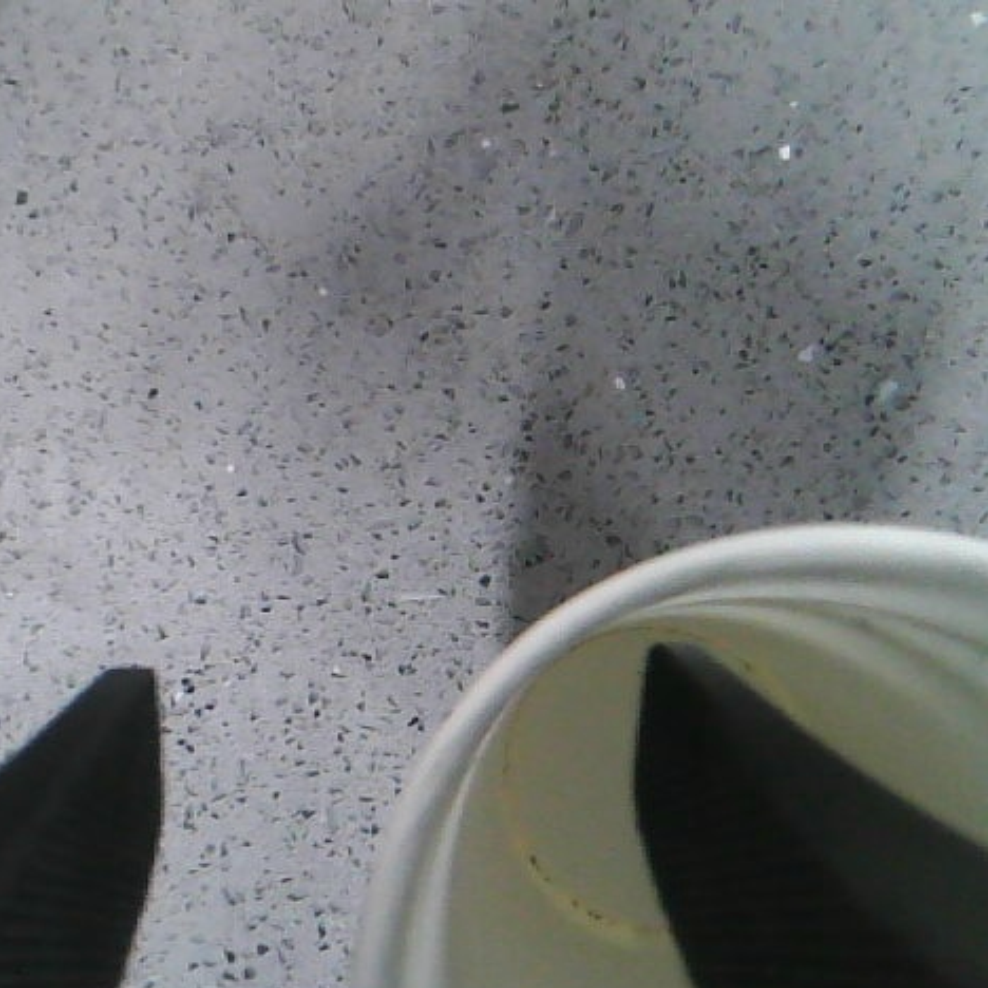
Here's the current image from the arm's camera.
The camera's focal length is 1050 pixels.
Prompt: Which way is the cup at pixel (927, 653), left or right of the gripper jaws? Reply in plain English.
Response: Aligning the TCP with the cup at pixel (927, 653) requires a shift to the right.

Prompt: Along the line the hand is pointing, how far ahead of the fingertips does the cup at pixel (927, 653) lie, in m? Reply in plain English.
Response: Measured along the approach axis, the fingertips are short of the cup at pixel (927, 653) by 0.017 metres.

